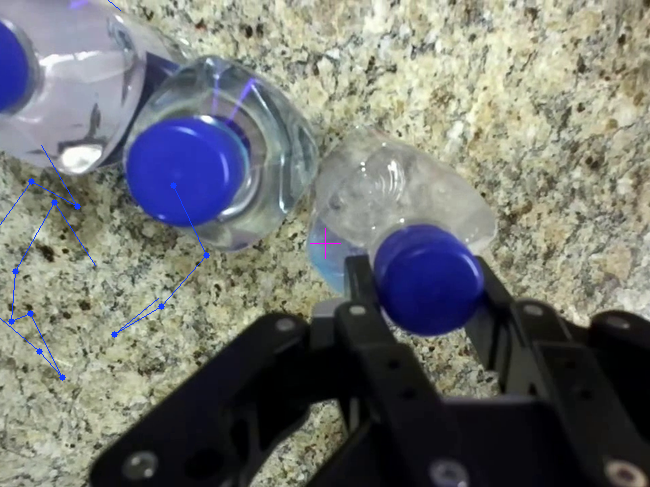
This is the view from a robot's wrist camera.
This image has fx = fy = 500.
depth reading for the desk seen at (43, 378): 13.8 inches
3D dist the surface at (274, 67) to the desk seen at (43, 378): 10.5 inches
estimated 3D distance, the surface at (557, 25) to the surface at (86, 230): 12.4 inches
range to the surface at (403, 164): 7.3 inches
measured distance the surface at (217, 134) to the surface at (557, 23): 9.7 inches
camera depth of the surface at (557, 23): 11.4 inches
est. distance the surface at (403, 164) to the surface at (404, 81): 5.3 inches
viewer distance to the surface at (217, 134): 5.3 inches
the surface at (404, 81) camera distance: 11.7 inches
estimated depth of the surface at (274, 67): 11.7 inches
